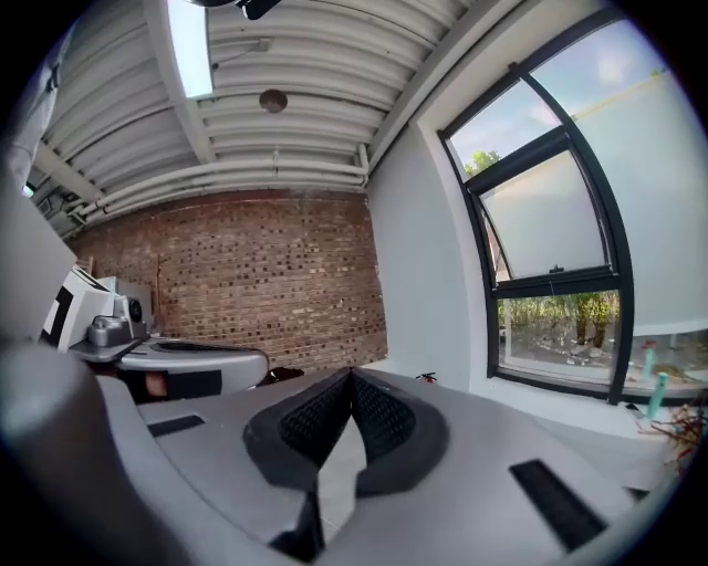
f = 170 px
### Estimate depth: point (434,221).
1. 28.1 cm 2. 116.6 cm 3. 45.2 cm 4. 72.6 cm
2.

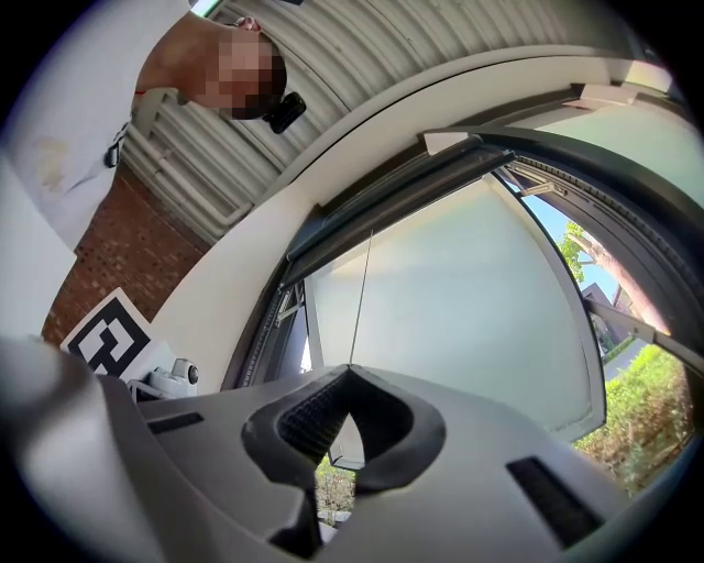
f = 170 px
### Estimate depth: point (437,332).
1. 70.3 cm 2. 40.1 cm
2.

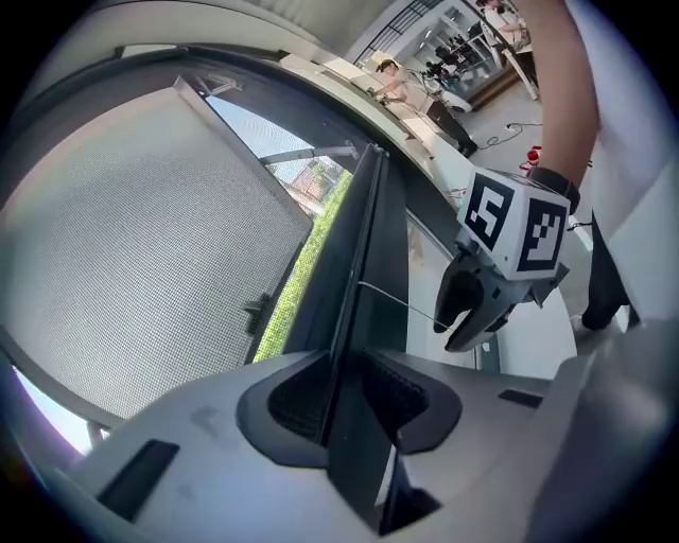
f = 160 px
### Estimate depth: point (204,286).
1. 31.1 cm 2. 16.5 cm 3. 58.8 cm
1.

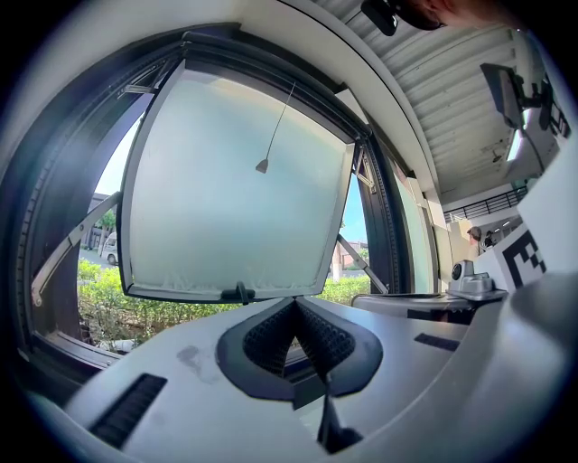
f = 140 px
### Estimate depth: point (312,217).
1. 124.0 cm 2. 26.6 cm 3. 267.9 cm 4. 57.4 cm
4.

